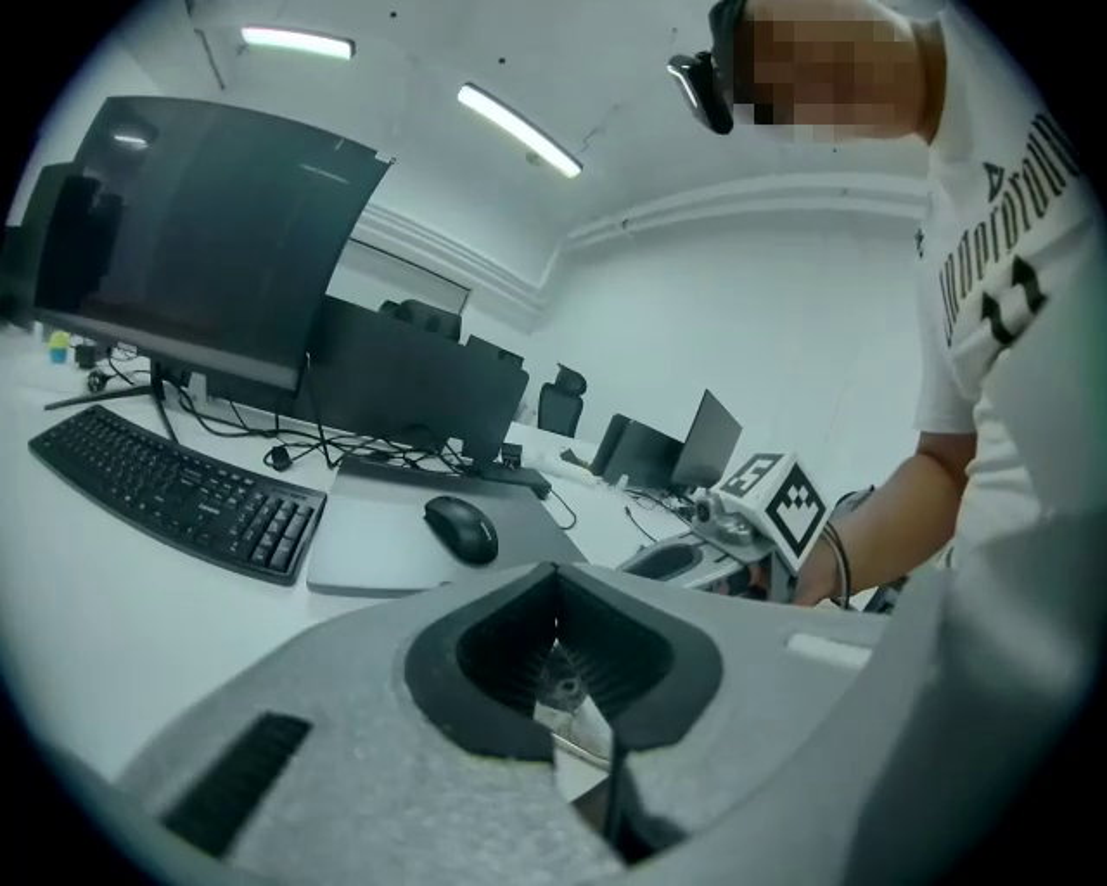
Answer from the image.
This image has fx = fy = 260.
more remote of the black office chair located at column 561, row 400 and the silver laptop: The black office chair.
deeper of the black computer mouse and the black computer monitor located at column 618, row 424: The black computer monitor.
